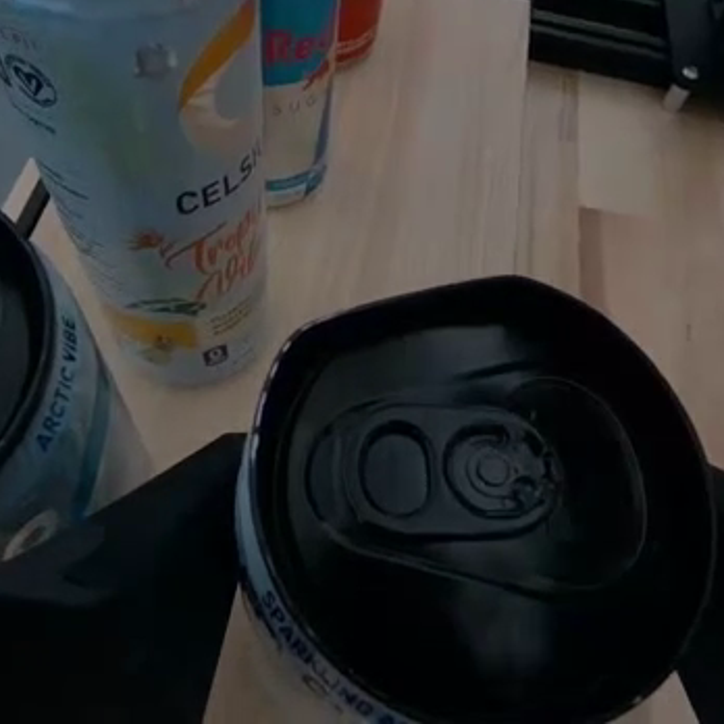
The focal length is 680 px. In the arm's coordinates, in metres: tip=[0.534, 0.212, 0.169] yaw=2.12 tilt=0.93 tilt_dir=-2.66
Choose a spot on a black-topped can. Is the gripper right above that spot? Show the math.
Black-topped can: pixel (477, 519)
Spot straight below the gripper: (453, 473)
Error right in the image ≈ -0.001 m
Error up in the image ≈ -0.016 m
Image right, in the arm's axes = (cos(yaw), sin(yaw)) = (cos(2.12), sin(2.12)) = (-0.522, 0.853)
Image up, in the arm's axes = (-sin(yaw), cos(yaw)) = (-0.853, -0.522)
Move = error right × image right + error up × image up = -0.001 × (-0.522, 0.853) + (-0.016) × (-0.853, -0.522) = (0.014, 0.007) m
New position = tip + move = (0.534, 0.212) + (0.014, 0.007) = (0.548, 0.219) m
Distance to move = √(0.014² + 0.007²) = 0.016 m
Lined up (within 0.02 m)? 0.016 < 0.02, so yes
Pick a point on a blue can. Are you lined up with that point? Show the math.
Blue can: pixel (300, 113)
Spot straight below the gripper: (453, 473)
Error right in the image ≈ -0.038 m
Error up in the image ≈ 0.165 m
Image right, in the arm's axes = (cos(yaw), sin(yaw)) = (cos(2.12), sin(2.12)) = (-0.522, 0.853)
Image up, in the arm's axes = (-sin(yaw), cos(yaw)) = (-0.853, -0.522)
Move = error right × image right + error up × image up = -0.038 × (-0.522, 0.853) + 0.165 × (-0.853, -0.522) = (-0.121, -0.119) m
New position = tip + move = (0.534, 0.212) + (-0.121, -0.119) = (0.413, 0.093) m
Distance to move = √((-0.121)² + (-0.119)²) = 0.170 m
Lined up (within 0.02 m)? 0.170 ≥ 0.02, so no
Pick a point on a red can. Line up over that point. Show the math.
Red can: pixel (356, 36)
Spot straight below the gripper: (453, 473)
Error right in the image ≈ -0.019 m
Error up in the image ≈ 0.260 m
Image right, in the arm's axes = (cos(yaw), sin(yaw)) = (cos(2.12), sin(2.12)) = (-0.522, 0.853)
Image up, in the arm's axes = (-sin(yaw), cos(yaw)) = (-0.853, -0.522)
Move = error right × image right + error up × image up = -0.019 × (-0.522, 0.853) + 0.260 × (-0.853, -0.522) = (-0.212, -0.152) m
New position = tip + move = (0.534, 0.212) + (-0.212, -0.152) = (0.322, 0.060) m
Distance to move = √((-0.212)² + (-0.152)²) = 0.261 m
Lined up before the move (within 0.02 m)? 0.261 ≥ 0.02, so no
